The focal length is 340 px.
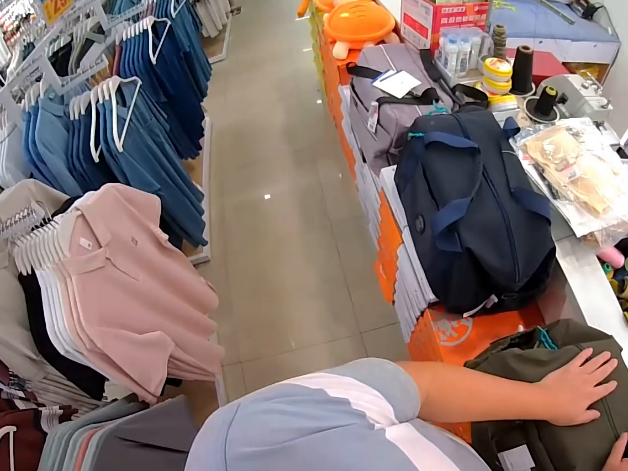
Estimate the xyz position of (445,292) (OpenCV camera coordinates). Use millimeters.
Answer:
(299, 132, 733)

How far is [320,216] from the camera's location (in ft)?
6.080

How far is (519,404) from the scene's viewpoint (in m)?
0.372

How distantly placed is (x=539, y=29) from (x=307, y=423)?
2086 millimetres

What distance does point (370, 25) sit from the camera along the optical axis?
46.02 inches

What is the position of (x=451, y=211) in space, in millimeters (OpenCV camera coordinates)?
(250, -45, 590)

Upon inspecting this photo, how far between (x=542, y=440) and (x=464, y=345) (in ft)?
1.233

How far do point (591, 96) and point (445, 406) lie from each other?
1.073 m

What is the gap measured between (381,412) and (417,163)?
23.79 inches

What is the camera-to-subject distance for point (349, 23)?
1.193 metres

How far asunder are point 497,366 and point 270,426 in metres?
0.502

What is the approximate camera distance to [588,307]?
551 millimetres

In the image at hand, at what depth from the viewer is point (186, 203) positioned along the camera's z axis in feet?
4.383

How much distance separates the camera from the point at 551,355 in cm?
46.3

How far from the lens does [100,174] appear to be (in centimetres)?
91.7

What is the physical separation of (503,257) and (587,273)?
0.266m

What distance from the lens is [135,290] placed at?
2.560 feet

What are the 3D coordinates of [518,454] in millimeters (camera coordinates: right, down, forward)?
(352, 406, 444)
